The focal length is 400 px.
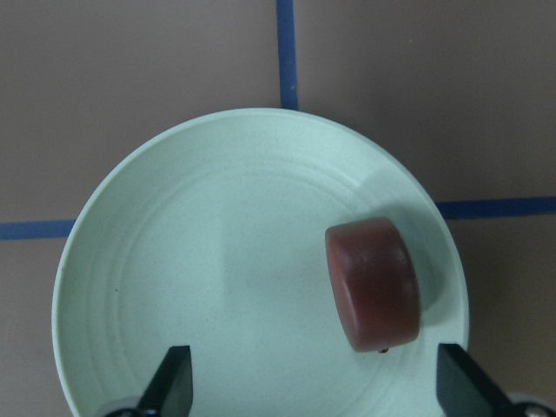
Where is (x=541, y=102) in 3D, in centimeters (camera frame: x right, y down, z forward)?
(14.6, -5.9, 22.5)

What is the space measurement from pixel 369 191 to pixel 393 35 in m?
0.094

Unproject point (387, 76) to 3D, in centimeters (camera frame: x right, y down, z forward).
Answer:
(5.9, -7.5, 22.7)

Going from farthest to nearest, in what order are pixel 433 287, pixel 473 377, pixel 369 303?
pixel 433 287 > pixel 369 303 > pixel 473 377

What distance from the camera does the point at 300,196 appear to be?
217mm

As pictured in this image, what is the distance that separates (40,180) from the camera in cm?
22.7

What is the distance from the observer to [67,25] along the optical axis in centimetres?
23.5

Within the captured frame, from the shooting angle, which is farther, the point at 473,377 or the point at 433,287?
the point at 433,287

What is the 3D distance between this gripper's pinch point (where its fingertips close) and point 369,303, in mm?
34

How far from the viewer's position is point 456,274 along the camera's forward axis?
0.192 m

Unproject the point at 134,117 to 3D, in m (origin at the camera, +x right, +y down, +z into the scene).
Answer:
(-0.084, -0.051, 0.229)

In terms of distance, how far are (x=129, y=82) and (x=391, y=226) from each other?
6.54 inches

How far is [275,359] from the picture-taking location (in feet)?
0.692

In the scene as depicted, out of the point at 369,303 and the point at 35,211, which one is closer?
the point at 369,303

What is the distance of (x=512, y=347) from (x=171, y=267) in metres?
0.187

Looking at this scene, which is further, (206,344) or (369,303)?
(206,344)

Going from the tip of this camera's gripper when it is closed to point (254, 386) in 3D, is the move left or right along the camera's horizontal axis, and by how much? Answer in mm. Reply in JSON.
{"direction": "left", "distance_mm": 26}

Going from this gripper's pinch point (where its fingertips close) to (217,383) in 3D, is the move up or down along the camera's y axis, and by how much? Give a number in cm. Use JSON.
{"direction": "down", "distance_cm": 3.3}

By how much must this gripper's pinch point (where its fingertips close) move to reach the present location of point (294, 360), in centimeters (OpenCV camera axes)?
(-0.5, 2.1, 5.0)

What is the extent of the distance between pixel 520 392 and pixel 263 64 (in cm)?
22.6

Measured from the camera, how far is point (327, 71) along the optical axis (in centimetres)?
22.8

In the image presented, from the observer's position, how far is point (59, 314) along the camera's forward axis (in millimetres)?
194

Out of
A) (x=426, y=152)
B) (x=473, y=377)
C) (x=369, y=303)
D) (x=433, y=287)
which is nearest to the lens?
(x=473, y=377)

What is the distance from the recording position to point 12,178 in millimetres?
228

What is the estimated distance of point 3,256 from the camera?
0.736ft

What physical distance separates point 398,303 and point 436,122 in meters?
0.108

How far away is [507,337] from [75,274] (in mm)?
227
